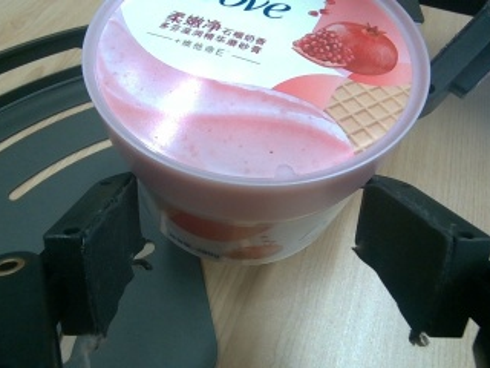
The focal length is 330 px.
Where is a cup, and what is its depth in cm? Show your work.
Pixel: (258, 95)
Edges: (109, 131), (406, 131)
Apparent span = 406 - 109 = 297 px
Actual span ≈ 6.4 cm
Distance = focal length * actual span / apparent span = 330 * 6.4 / 297 = 7.1 cm
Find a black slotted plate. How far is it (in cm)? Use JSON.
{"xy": [161, 331], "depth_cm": 15.6}
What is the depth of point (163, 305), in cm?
16.2
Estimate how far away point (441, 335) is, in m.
0.07
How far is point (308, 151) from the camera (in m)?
0.07
